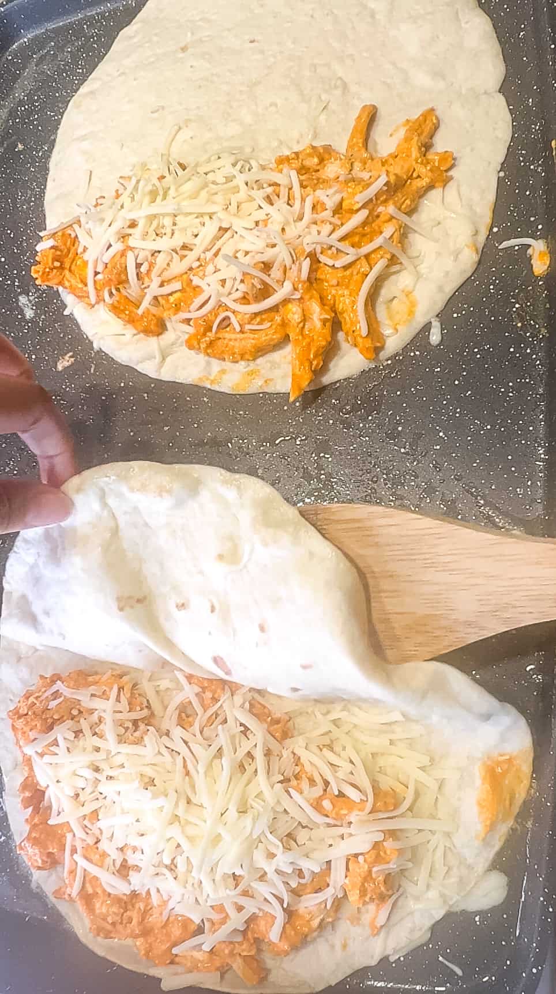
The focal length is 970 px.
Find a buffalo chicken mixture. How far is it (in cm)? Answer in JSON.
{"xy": [252, 244], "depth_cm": 37.7}
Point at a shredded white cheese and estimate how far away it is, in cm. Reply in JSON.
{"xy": [234, 797], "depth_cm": 33.9}
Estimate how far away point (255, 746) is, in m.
0.349
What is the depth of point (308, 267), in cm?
37.7
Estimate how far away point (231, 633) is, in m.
0.350
